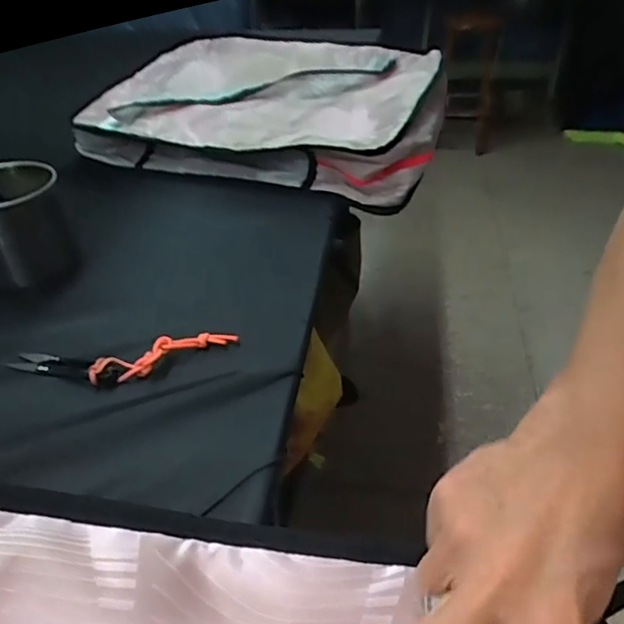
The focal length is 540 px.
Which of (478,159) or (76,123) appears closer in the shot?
(76,123)

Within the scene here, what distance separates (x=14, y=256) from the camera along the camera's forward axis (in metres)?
0.52

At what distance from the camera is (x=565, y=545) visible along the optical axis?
216 mm

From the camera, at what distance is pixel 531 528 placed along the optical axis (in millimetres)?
219

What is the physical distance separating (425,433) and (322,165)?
828 mm

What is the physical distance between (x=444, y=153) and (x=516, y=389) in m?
1.52

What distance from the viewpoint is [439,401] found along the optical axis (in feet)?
4.55

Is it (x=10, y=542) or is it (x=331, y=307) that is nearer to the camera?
(x=10, y=542)

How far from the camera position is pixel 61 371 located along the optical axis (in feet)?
1.43

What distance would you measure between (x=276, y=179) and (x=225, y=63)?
1.536 ft

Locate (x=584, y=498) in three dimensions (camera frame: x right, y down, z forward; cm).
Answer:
(11.7, 8.0, 23.1)

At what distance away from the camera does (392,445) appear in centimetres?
124.6

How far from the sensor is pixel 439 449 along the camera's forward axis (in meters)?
1.30

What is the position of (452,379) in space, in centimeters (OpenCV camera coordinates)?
(37.9, 18.1, 145.1)

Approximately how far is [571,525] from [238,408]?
24.9cm

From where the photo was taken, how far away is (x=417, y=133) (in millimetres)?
676

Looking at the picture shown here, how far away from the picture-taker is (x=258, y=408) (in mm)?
407

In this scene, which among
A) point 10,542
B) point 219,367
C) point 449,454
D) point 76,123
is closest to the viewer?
point 10,542

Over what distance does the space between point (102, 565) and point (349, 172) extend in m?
0.53

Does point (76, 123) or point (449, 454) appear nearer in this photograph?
point (76, 123)

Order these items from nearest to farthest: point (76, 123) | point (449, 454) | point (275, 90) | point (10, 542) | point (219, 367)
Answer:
point (10, 542) → point (219, 367) → point (76, 123) → point (275, 90) → point (449, 454)

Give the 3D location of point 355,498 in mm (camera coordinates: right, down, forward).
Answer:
(96, 409, 1183)

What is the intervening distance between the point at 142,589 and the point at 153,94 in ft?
2.42
